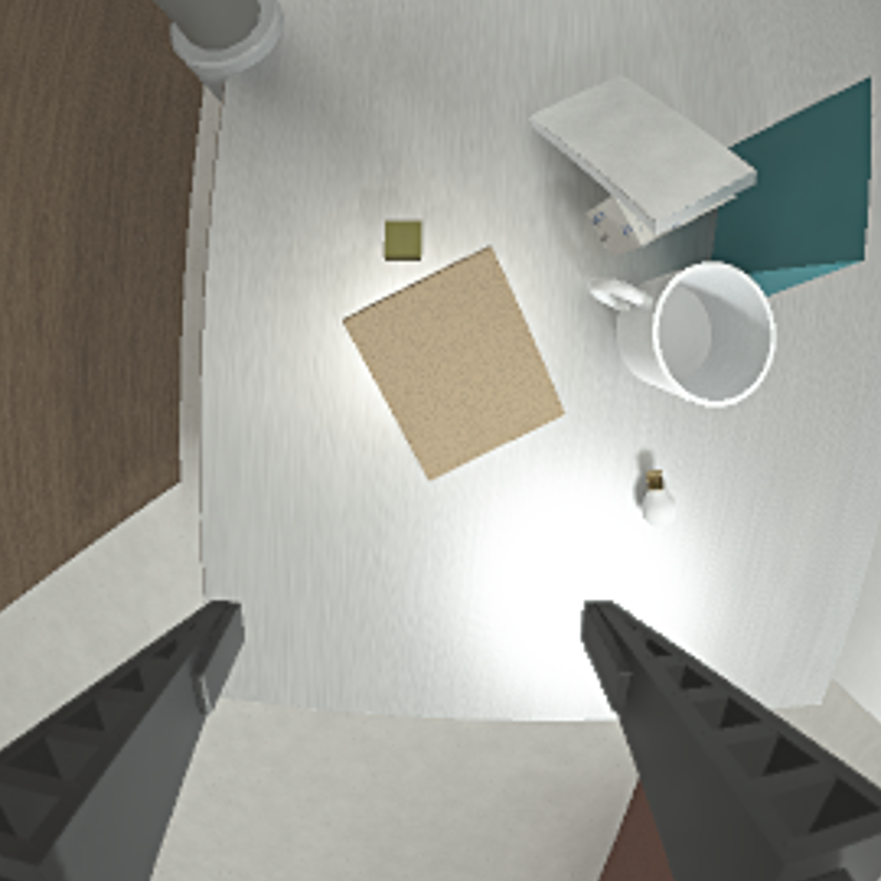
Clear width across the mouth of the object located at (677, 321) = 9 cm
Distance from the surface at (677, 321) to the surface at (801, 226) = 14 cm
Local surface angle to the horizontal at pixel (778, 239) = 90°
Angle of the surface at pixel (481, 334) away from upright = 80°
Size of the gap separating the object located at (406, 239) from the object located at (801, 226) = 23 cm
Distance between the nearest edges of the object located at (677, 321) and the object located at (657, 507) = 6 cm
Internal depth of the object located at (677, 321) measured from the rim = 8 cm
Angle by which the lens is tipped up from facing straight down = 11°
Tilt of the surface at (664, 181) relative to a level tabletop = 40°
